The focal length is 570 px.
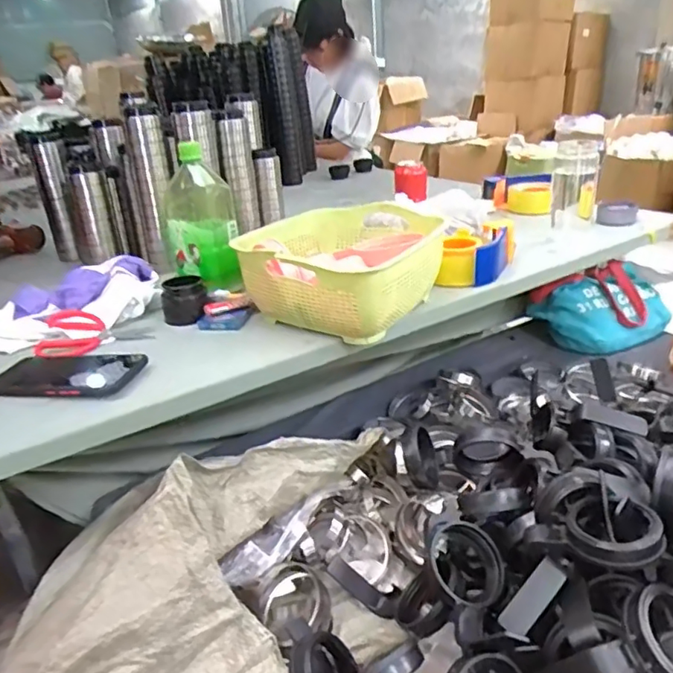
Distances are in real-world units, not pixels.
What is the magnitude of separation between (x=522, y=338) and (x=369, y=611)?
63.2cm

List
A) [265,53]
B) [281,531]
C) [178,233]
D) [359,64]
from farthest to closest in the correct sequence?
[359,64] > [265,53] > [178,233] > [281,531]

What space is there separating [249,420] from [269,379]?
0.20 metres

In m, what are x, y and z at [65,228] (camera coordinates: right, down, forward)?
(-0.543, -0.217, 1.140)

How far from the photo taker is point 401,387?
0.89 meters

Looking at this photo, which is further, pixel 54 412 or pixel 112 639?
pixel 54 412

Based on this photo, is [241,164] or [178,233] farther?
[241,164]

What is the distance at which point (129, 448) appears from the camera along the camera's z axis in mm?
732

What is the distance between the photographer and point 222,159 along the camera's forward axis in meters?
0.97

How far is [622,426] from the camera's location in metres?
0.59

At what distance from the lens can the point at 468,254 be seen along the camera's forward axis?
778mm

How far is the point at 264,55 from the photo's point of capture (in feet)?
4.98

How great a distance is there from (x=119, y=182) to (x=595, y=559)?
89.9 centimetres

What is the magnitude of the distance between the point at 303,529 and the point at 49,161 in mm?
834

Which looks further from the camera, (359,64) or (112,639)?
(359,64)

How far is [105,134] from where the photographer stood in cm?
100.3

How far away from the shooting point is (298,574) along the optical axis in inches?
20.84

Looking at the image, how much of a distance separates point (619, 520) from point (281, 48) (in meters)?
1.46

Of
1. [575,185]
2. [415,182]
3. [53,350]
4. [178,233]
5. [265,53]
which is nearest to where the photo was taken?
[53,350]

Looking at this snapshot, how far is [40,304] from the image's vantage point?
789 millimetres

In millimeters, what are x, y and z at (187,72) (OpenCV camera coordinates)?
(-426, -757, 1634)

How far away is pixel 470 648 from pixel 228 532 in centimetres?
24.0

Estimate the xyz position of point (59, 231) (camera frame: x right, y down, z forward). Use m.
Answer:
(-0.565, -0.215, 1.161)
